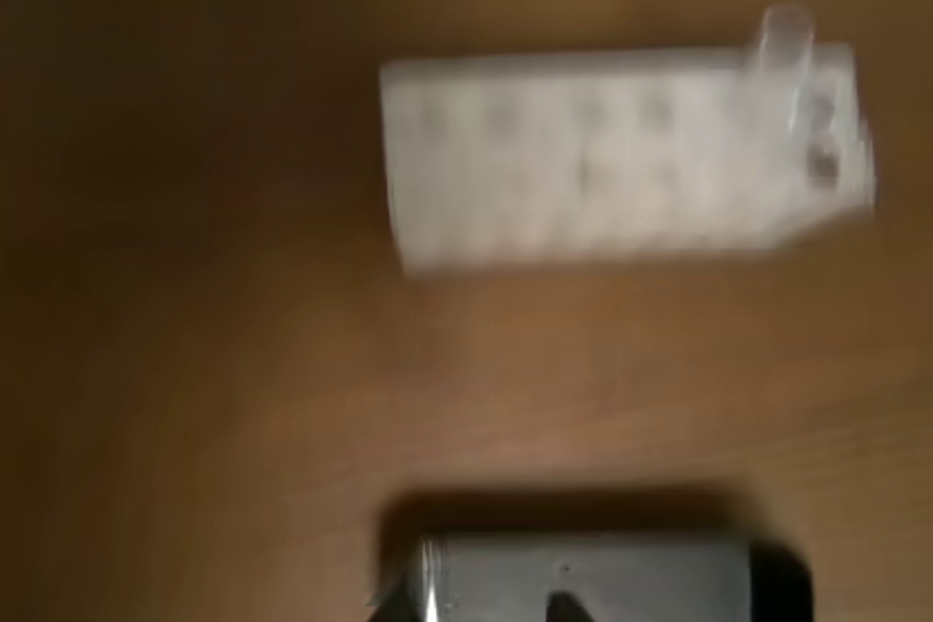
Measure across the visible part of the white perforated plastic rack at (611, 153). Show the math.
Real size ~ 17.9 cm
Opposite edges: (391, 182), (858, 114)
Size in pixels = sqrt((858 - 391)**2 + (182 - 114)**2) = 472 px
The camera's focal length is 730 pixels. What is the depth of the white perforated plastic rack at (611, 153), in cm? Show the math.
Distance from the camera = focal length * real size / size in pixels = 730 * 17.9 / 472 = 27.7 cm
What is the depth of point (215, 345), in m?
0.338
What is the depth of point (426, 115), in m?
0.258
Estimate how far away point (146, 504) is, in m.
0.334
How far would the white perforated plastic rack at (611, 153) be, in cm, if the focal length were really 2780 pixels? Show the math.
Distance from the camera = focal length * real size / size in pixels = 2780 * 17.9 / 472 = 105.4 cm
